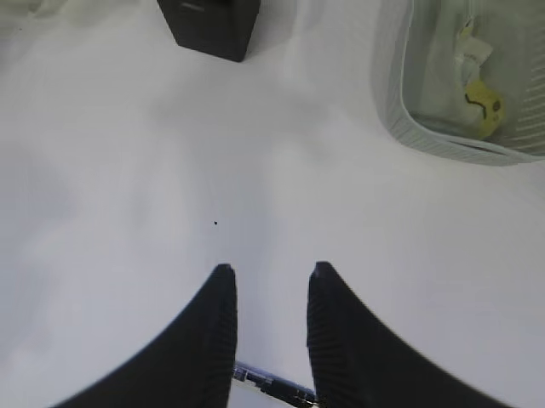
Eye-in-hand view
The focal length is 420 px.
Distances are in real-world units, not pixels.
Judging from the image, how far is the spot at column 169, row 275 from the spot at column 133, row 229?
~5.9 centimeters

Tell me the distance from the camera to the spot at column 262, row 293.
~40.5 centimeters

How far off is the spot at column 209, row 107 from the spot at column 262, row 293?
~19.7 centimeters

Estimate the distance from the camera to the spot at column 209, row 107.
~43.5 centimeters

